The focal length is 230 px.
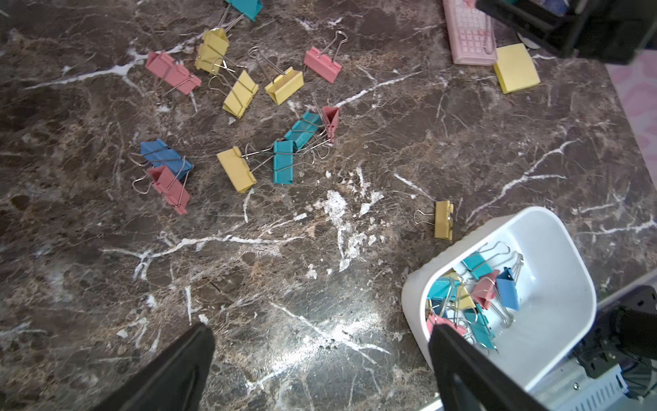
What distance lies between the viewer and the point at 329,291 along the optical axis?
0.988 ft

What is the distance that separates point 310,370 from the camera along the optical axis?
0.932 feet

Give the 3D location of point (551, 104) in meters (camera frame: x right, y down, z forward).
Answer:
(0.426, -0.172, 0.424)

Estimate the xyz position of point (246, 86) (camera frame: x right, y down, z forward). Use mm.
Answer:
(-98, -146, 304)

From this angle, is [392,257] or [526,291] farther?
[526,291]

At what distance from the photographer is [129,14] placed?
30.1 cm

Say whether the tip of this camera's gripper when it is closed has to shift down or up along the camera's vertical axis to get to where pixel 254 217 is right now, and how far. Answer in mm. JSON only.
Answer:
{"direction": "up", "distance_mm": 36}

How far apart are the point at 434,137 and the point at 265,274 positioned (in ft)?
1.04

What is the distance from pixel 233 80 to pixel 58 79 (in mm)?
199

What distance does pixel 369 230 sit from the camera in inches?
12.70

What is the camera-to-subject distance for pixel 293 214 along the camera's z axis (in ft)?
1.00

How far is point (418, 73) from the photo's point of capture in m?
0.38

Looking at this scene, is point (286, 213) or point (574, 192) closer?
point (286, 213)

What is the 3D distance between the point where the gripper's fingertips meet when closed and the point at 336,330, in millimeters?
226

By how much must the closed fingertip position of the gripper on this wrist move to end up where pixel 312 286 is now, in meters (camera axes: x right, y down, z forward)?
(-0.012, 0.048, 0.203)

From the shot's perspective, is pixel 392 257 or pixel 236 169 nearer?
pixel 236 169

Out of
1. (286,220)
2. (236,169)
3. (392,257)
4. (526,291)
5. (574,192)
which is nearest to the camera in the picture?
(236,169)

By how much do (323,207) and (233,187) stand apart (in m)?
0.12

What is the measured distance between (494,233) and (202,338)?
1.066ft

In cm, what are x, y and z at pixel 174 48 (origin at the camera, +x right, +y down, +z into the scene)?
(-19.5, -19.4, 30.6)

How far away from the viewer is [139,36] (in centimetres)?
30.0

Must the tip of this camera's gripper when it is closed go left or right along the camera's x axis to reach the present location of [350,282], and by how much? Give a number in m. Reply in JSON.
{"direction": "right", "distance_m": 0.039}

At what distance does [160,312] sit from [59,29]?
347 millimetres

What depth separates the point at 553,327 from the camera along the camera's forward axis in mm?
313

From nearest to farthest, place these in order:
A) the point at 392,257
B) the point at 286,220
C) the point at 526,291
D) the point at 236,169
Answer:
the point at 236,169
the point at 286,220
the point at 392,257
the point at 526,291

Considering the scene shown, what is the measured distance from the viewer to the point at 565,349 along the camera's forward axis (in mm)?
282

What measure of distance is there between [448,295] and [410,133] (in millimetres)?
221
